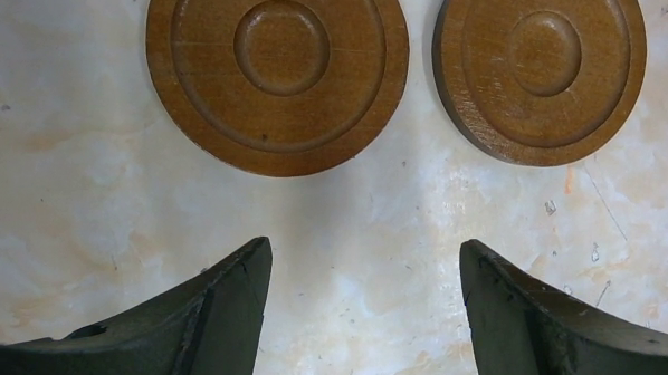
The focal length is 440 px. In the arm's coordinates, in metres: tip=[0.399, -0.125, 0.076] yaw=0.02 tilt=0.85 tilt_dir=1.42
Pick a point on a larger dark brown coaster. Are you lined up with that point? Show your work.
Larger dark brown coaster: at (276, 29)
Where the gripper would land if lowered straight down: (344, 231)
Error right in the image ≈ -0.030 m
Error up in the image ≈ 0.090 m
Image right, in the arm's axes = (cos(yaw), sin(yaw)) = (cos(0.02), sin(0.02)) = (1.000, 0.020)
Image up, in the arm's axes = (-sin(yaw), cos(yaw)) = (-0.020, 1.000)
Move = error right × image right + error up × image up = -0.030 × (1.000, 0.020) + 0.090 × (-0.020, 1.000) = (-0.032, 0.089) m
Goal = tip + move = (0.399, -0.125) + (-0.032, 0.089) = (0.367, -0.036) m
Distance to move = √((-0.032)² + 0.089²) = 0.095 m
Lined up (within 0.02 m)? 0.095 ≥ 0.02, so no
